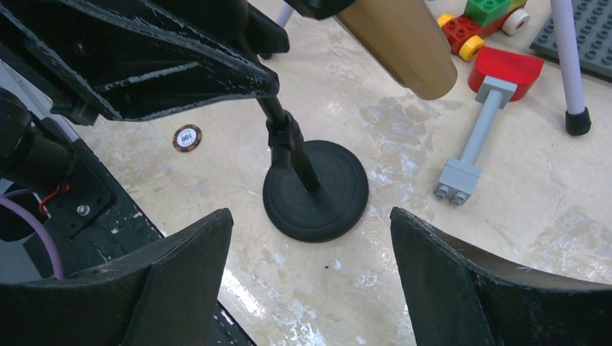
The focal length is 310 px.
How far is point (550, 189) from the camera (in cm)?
30.3
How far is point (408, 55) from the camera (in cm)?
13.7
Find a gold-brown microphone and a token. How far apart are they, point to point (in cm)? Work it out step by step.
Gold-brown microphone: at (394, 28), depth ≈ 12.4 cm
Token: at (188, 136), depth ≈ 40.3 cm
Offset in the image plane ≈ 19.3 cm
Depth offset = 40.3 − 12.4 = 27.9 cm
Total distance = √(offset in the image plane² + depth offset²) = √(19.3² + 27.9²) = 33.9 cm
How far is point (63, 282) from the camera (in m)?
0.055
